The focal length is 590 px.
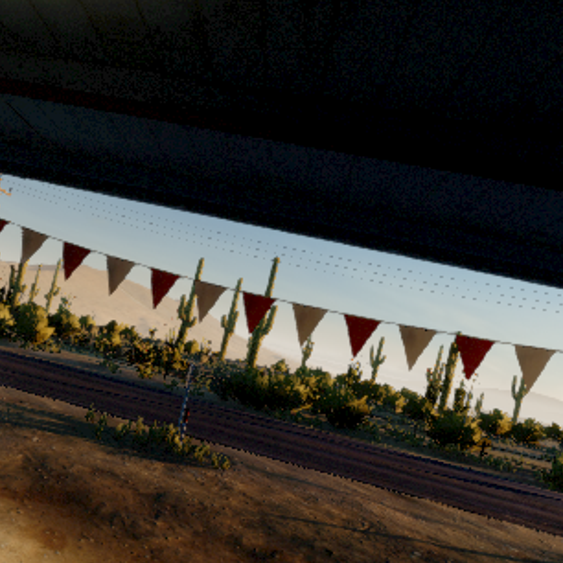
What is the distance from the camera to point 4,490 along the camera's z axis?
708cm

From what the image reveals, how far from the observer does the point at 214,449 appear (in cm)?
1310

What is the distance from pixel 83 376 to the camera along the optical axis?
66.8 ft

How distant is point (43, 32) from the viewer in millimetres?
3454

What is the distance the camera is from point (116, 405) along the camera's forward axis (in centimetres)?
1542

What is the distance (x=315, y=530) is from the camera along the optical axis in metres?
9.24

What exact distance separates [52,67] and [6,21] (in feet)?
1.38

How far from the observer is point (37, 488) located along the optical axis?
754 centimetres

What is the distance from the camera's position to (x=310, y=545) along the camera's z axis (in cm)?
850

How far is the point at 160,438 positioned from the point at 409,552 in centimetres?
520

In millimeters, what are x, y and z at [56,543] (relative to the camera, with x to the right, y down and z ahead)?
(-2510, 2935, 6067)

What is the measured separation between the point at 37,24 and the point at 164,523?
6.47 meters

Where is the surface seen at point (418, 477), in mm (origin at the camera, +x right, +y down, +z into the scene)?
(3529, 5372, 16841)

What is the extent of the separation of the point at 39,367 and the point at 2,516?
14572 mm

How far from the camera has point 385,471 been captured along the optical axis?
53.0 feet

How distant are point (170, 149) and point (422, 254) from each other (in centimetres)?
259

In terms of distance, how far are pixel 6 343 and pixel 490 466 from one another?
21.2m

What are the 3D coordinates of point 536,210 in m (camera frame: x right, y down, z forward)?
(1.88, -0.52, 5.07)

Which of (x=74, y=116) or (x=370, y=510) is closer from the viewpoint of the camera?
(x=74, y=116)
